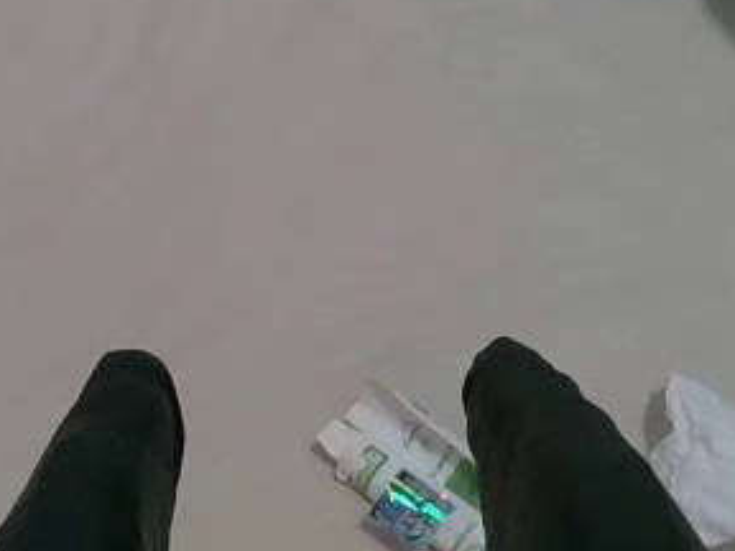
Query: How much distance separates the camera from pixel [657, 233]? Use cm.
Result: 44 centimetres.
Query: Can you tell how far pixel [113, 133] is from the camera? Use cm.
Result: Looks like 49 centimetres.
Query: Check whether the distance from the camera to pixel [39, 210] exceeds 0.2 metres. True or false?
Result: True.
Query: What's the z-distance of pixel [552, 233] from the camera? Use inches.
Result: It's 17 inches away.
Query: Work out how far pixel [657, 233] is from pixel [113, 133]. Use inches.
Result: 10 inches
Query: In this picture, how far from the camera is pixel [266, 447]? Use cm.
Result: Roughly 38 centimetres from the viewpoint.
